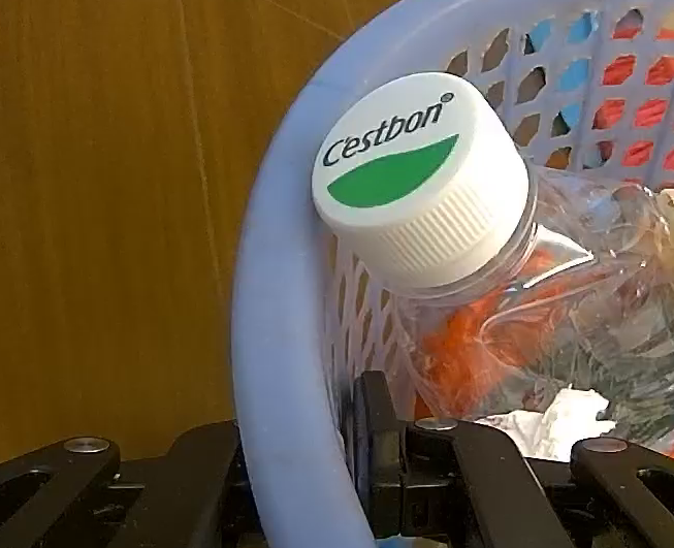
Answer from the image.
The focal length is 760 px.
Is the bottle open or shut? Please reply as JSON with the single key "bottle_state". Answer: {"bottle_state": "shut"}
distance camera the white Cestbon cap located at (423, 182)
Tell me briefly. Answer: Roughly 0.111 metres.
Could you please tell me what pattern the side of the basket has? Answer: A lattice of small holes
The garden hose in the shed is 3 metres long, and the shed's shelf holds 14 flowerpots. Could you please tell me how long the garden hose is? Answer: 3 metres
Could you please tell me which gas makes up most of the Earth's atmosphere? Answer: Nitrogen
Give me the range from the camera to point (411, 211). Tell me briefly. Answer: Depth: 0.110 metres.
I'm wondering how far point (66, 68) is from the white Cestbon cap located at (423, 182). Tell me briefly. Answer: About 0.217 metres, straight-line.
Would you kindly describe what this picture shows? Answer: A clear plastic bottle with a white Cestbon cap lies in a pale blue-purple plastic basket with other bits and pieces, while black gripper jaws straddle the basket's rim over a brown wooden-looking surface.
